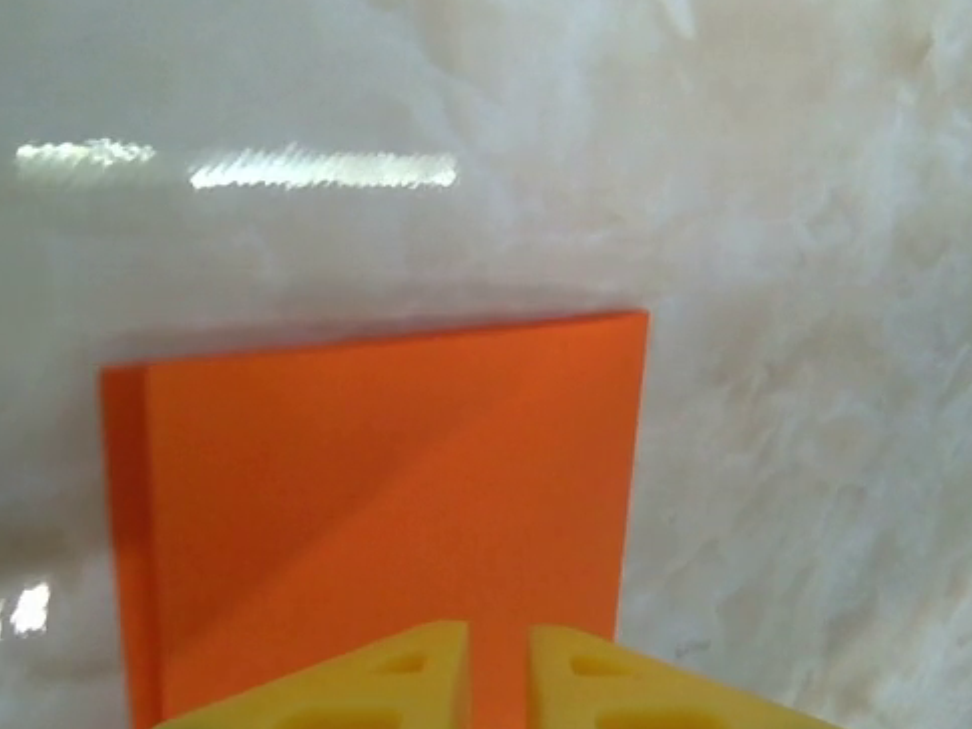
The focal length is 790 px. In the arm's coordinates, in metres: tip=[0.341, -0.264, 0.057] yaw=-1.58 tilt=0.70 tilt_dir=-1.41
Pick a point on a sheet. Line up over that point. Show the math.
Sheet: pixel (386, 487)
Spot straight below the gripper: (351, 537)
Error right in the picture ≈ 0.006 m
Error up in the picture ≈ 0.006 m
Picture right, in the arm's axes = (cos(yaw), sin(yaw)) = (cos(-1.58), sin(-1.58)) = (-0.009, -1.000)
Picture up, in the arm's axes = (-sin(yaw), cos(yaw)) = (1.000, -0.009)
Move = error right × picture right + error up × picture up = 0.006 × (-0.009, -1.000) + 0.006 × (1.000, -0.009) = (0.006, -0.006) m
New position = tip + move = (0.341, -0.264) + (0.006, -0.006) = (0.347, -0.270) m
Distance to move = √(0.006² + (-0.006)²) = 0.008 m
Lined up before the move (within 0.02 m)? 0.008 < 0.02, so yes
